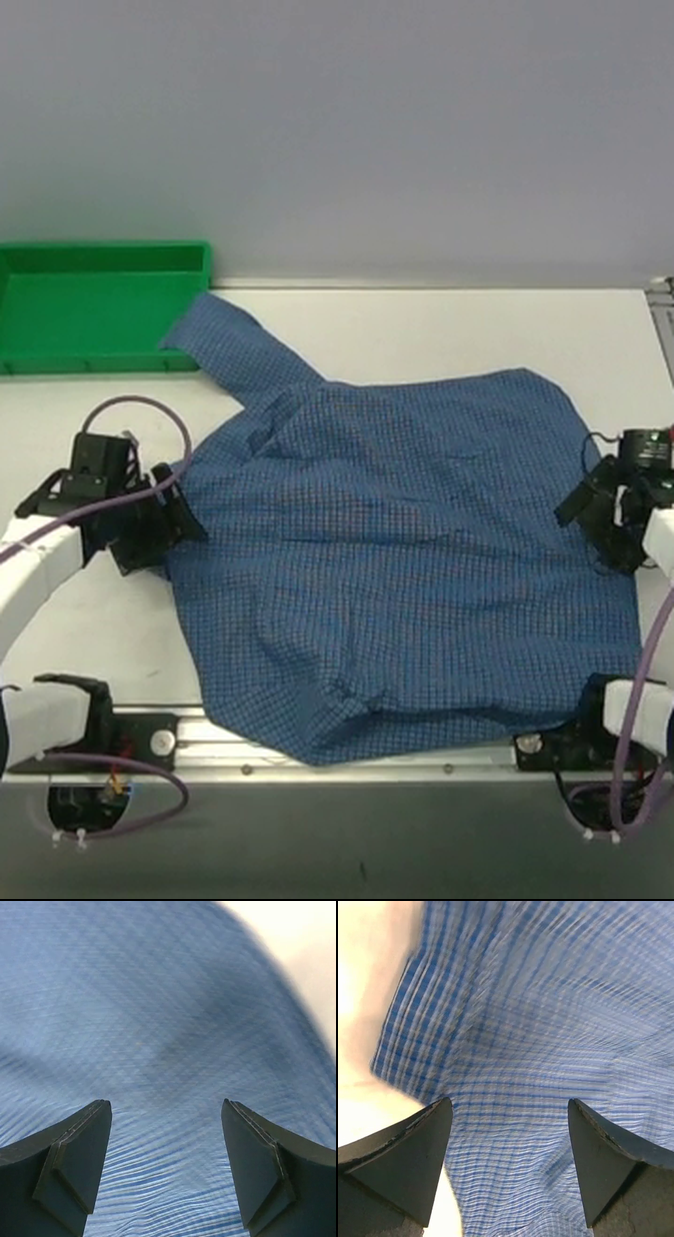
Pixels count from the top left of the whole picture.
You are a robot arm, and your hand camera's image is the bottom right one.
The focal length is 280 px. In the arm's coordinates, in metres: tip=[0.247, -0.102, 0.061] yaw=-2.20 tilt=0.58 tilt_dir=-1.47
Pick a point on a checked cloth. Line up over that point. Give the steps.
Checked cloth: pixel (577, 1006)
Where the gripper would land: (482, 1065)
Offset right in the picture ≈ 0.074 m
Offset up in the picture ≈ 0.033 m
Picture right, in the arm's axes = (cos(yaw), sin(yaw)) = (cos(-2.20), sin(-2.20)) = (-0.589, -0.808)
Picture up, in the arm's axes = (-sin(yaw), cos(yaw)) = (0.808, -0.589)
Move = offset right × picture right + offset up × picture up = 0.074 × (-0.589, -0.808) + 0.033 × (0.808, -0.589) = (-0.017, -0.079) m
New position = tip + move = (0.247, -0.102) + (-0.017, -0.079) = (0.230, -0.181) m
Length of the move = √((-0.017)² + (-0.079)²) = 0.081 m
Lined up before moving (within 0.02 m)? 0.081 ≥ 0.02, so no
